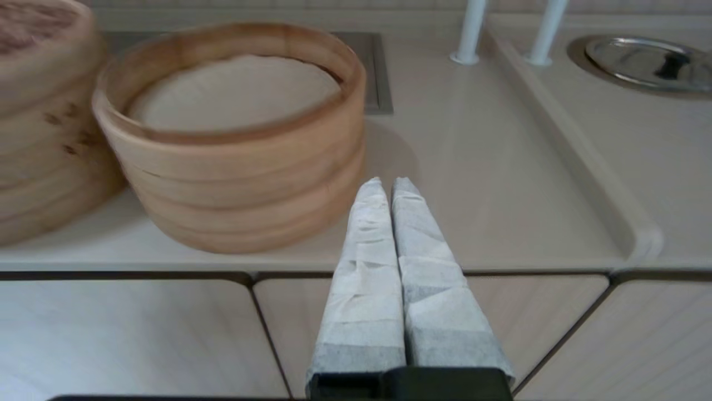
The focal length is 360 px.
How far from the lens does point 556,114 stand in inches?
20.00

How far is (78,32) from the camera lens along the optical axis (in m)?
0.366

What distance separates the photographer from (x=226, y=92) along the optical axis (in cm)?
42.1

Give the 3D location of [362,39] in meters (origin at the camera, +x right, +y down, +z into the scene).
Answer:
(0.010, -0.351, 0.777)

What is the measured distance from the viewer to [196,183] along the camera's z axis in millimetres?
313

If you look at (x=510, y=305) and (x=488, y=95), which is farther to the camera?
(x=488, y=95)

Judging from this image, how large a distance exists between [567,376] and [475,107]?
463 millimetres

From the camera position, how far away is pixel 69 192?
1.271 ft

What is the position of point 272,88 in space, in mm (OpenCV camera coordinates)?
(-102, -135, 427)

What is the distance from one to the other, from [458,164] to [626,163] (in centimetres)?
24.1

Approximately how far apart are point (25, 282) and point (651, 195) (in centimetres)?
73.6

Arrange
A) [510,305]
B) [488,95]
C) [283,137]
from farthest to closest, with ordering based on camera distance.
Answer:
[488,95], [510,305], [283,137]

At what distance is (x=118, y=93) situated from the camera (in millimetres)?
371

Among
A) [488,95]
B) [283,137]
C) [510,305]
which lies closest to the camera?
[283,137]

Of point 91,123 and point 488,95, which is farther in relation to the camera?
point 488,95

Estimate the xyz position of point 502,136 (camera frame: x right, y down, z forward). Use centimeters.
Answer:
(20.9, -9.5, 52.2)

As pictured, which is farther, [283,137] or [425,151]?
[425,151]

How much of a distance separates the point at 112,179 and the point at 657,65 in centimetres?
96.3

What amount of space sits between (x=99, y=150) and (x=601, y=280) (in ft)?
1.904

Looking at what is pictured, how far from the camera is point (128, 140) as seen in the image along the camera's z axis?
0.301 m

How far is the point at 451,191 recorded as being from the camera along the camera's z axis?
0.445m

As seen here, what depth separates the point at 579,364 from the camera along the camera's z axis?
54.7 cm

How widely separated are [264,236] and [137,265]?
0.461 feet
